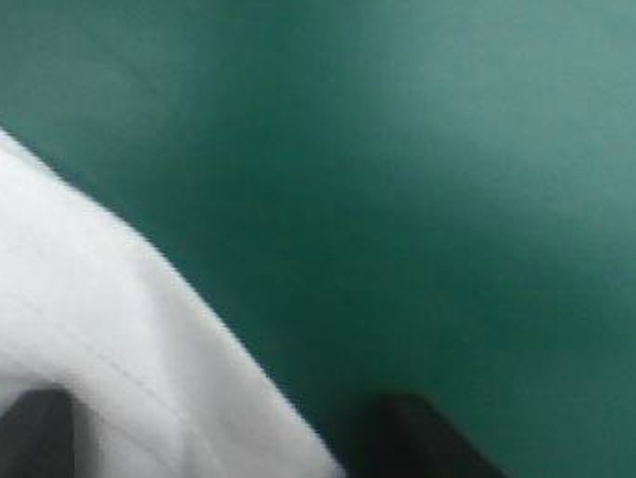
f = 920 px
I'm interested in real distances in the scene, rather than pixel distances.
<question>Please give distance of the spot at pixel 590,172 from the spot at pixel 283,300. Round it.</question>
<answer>4 cm.</answer>
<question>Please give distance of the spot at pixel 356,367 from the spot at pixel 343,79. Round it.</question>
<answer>4 cm.</answer>
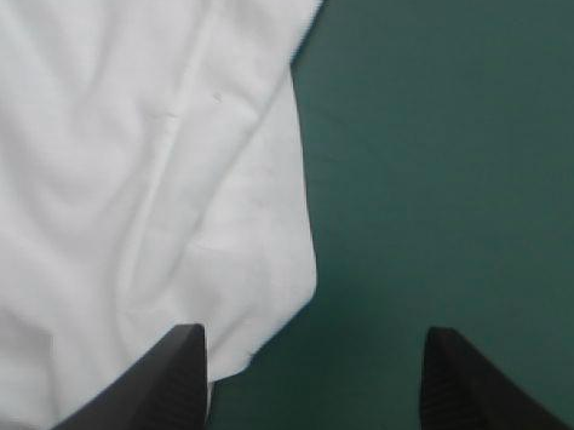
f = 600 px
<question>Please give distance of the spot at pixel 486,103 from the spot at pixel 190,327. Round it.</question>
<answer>20 cm.</answer>
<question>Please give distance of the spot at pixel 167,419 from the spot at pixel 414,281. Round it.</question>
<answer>18 cm.</answer>
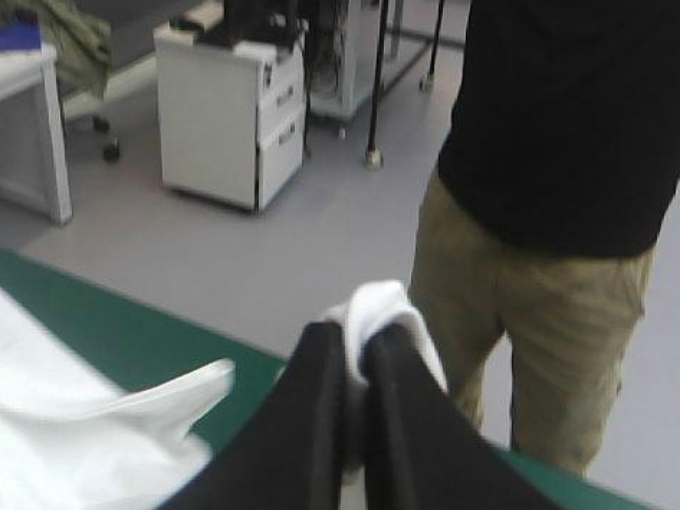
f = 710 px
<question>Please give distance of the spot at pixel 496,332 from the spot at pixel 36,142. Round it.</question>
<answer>191 cm.</answer>
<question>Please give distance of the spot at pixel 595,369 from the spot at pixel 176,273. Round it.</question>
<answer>160 cm.</answer>
